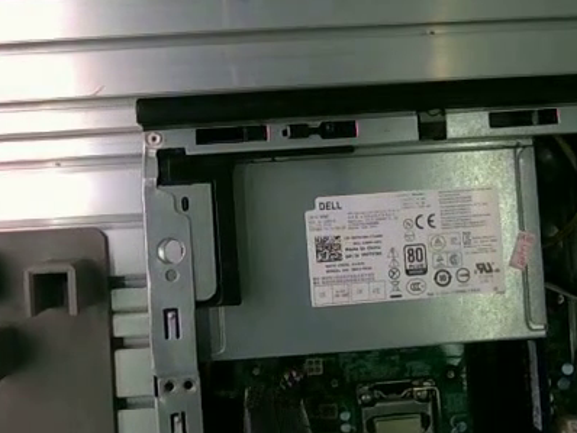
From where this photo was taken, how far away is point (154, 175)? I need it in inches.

From the look of it, point (154, 175) is 8.1 inches from the camera.

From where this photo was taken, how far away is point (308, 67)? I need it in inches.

From the look of it, point (308, 67) is 15.0 inches from the camera.

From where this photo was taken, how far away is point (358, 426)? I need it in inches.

From the look of it, point (358, 426) is 14.5 inches from the camera.

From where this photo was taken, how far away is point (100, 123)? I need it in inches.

From the look of it, point (100, 123) is 14.5 inches from the camera.

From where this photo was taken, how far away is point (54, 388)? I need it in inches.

From the look of it, point (54, 388) is 14.3 inches from the camera.

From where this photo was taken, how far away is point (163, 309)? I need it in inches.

From the look of it, point (163, 309) is 8.2 inches from the camera.

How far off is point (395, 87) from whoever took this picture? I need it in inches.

From the viewpoint of this photo, point (395, 87) is 8.6 inches away.

